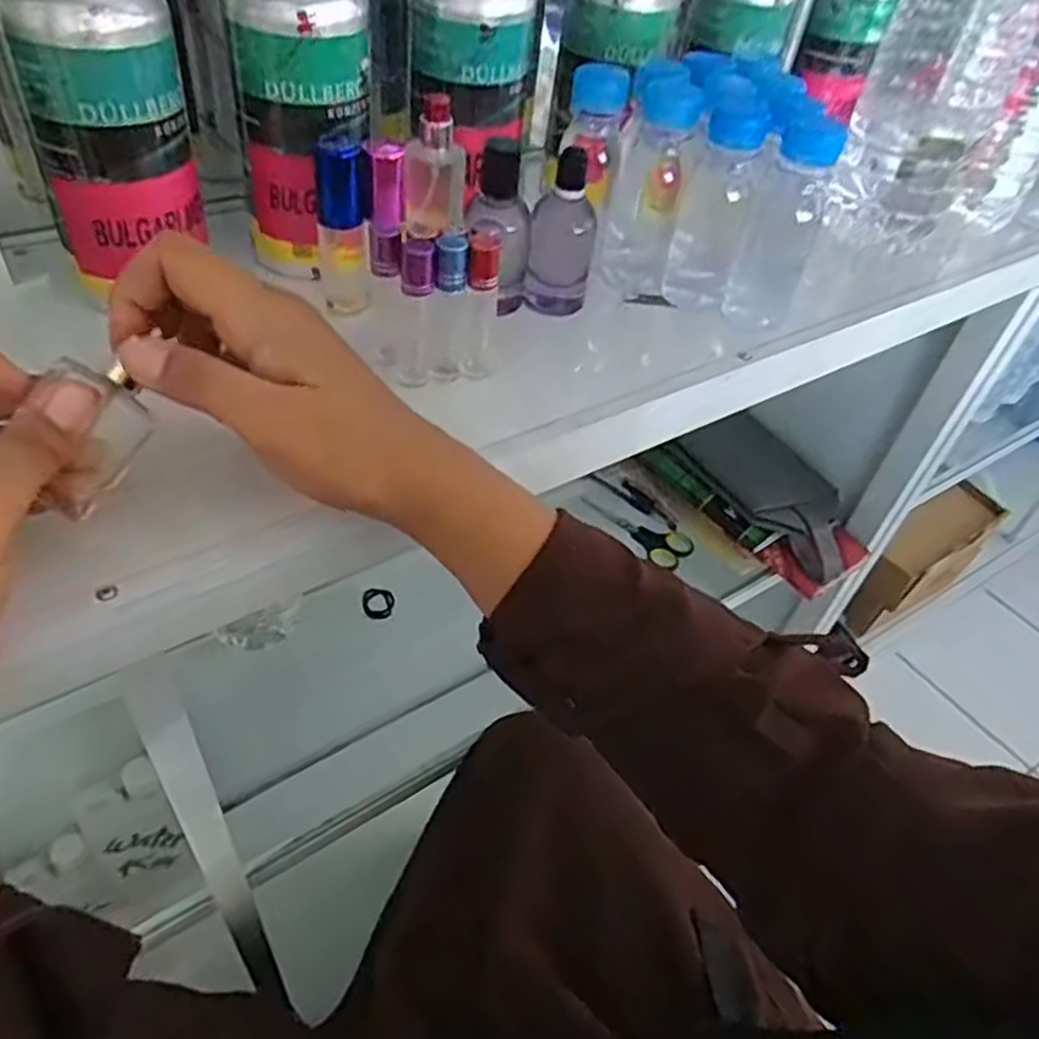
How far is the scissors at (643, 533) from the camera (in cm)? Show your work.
Edge pixels: (586, 495), (685, 558)
Actual size across the line of sight ≈ 13.0 cm
Apparent size = √((685 - 586)² + (558 - 495)²) = 117 px
Focal length ≈ 790 px
Depth = focal length · actual size / apparent size = 790 · 13.0 / 117 = 87.8 cm
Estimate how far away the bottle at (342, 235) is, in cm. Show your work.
Edge pixels: (341, 135), (343, 314)
Actual size across the line of sight ≈ 9.6 cm
Apparent size = √((343 - 341)² + (314 - 135)²) = 179 px
Depth = focal length · actual size / apparent size = 790 · 9.6 / 179 = 42.4 cm
